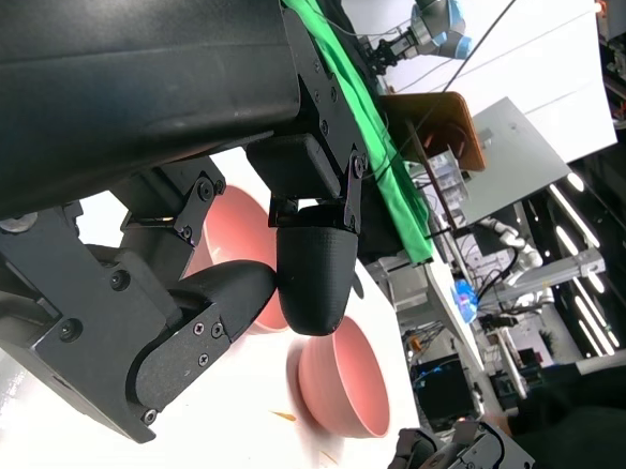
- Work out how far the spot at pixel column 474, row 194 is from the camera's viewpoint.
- about 1.57 m
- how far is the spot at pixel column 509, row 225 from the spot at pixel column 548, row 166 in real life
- about 1.35 m
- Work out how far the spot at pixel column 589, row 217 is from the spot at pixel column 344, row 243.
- about 5.37 m
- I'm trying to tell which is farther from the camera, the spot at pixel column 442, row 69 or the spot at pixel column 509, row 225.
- the spot at pixel column 509, row 225
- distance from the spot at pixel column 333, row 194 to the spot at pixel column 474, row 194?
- about 1.56 m
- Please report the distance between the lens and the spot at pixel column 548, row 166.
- about 1.45 m
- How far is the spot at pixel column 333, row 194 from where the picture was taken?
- about 0.13 m
